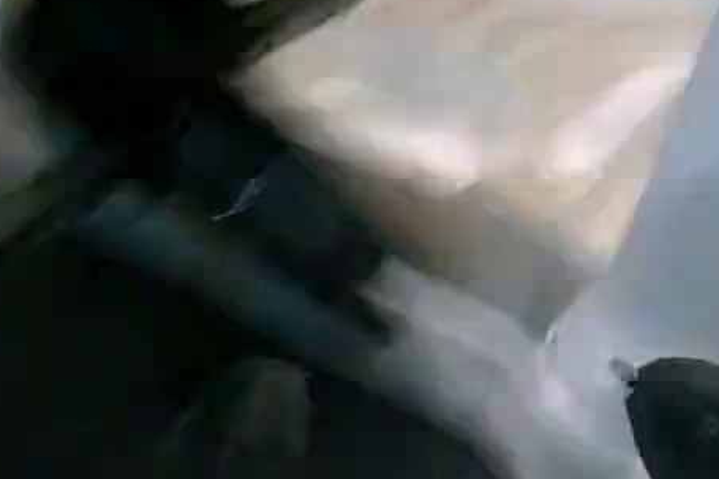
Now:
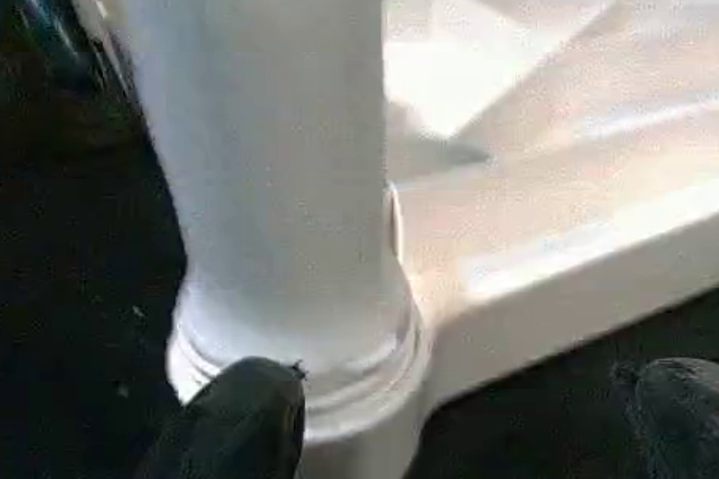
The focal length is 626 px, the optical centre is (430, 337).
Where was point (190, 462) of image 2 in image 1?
on the gripper
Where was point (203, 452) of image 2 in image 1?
on the gripper
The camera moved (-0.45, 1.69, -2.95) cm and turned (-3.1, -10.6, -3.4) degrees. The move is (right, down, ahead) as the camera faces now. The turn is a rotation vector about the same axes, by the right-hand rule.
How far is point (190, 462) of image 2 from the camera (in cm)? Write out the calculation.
Match in image 1: it moves with the camera, so can't triangulate
Estimated depth: about 7.0 cm
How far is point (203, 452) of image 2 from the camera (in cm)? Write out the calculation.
Match in image 1: it moves with the camera, so can't triangulate
Estimated depth: about 7.1 cm
